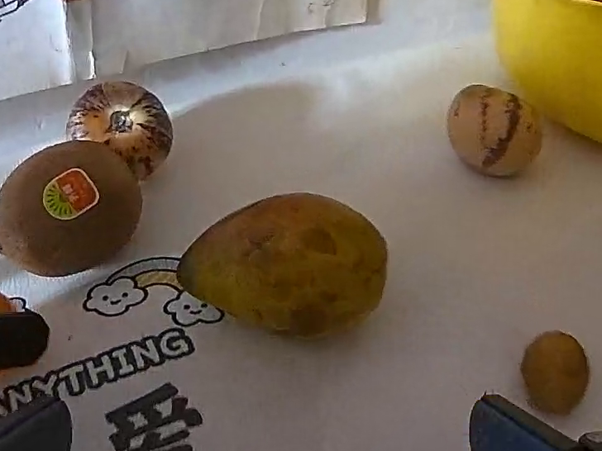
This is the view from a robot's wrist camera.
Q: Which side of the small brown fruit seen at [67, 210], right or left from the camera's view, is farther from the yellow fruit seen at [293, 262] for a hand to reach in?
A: left
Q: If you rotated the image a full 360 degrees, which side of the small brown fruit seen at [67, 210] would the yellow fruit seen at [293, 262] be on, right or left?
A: right
